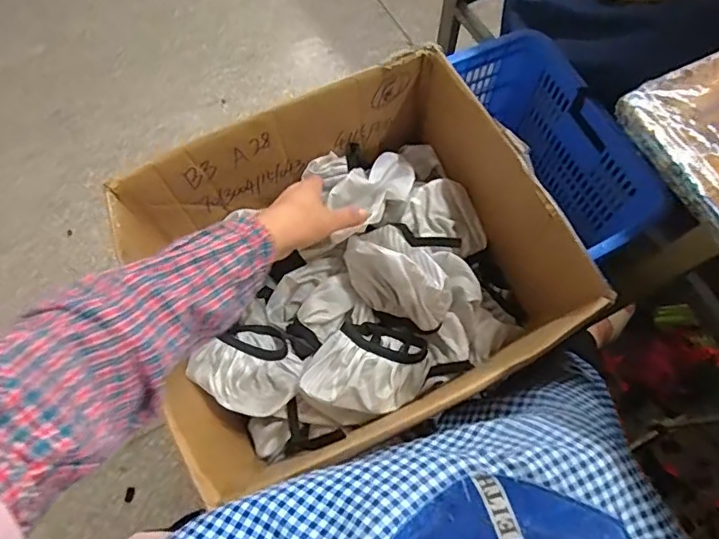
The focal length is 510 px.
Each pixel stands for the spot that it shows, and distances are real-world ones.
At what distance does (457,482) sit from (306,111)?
403 mm

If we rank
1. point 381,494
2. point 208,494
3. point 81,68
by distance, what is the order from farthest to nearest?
point 81,68, point 208,494, point 381,494

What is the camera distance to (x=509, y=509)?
357 millimetres

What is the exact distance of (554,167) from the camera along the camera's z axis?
40.84 inches

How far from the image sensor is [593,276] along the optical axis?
1.534 feet

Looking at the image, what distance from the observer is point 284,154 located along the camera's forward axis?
60.1 cm

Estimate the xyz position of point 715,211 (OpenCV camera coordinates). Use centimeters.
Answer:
(20.7, -3.4, 29.6)

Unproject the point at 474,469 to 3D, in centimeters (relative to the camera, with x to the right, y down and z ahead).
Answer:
(8.1, 14.0, 35.6)

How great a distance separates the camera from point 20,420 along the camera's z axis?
0.249m

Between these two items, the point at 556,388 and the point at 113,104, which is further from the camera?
the point at 113,104

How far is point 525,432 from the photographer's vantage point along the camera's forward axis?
1.320 ft

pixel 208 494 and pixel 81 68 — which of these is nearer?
pixel 208 494

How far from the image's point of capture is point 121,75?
129.0 cm

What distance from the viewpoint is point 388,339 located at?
57.4 centimetres

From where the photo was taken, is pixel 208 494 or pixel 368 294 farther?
pixel 368 294

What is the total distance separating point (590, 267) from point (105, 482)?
0.952 m

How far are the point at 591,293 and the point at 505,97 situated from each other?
0.684 metres

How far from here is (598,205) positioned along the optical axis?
0.965 m

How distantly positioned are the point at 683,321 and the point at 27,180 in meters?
1.480

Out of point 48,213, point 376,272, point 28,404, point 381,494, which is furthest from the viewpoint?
point 48,213

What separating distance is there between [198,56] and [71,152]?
0.396m

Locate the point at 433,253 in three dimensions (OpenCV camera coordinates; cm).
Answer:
(8.6, -1.9, 59.4)

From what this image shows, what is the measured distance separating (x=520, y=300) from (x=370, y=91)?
0.304 meters
